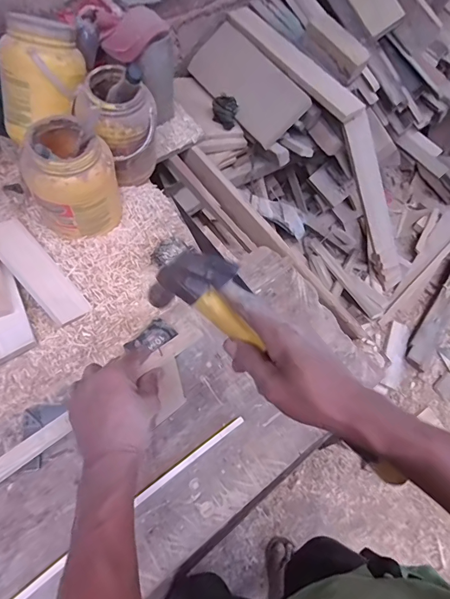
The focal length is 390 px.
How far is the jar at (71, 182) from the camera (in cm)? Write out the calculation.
Opposite edges: (70, 117), (70, 239)
Actual size ≈ 23.2 cm
Apparent size = 239 - 117 = 122 px
Depth = focal length * actual size / apparent size = 390 * 23.2 / 122 = 74.2 cm
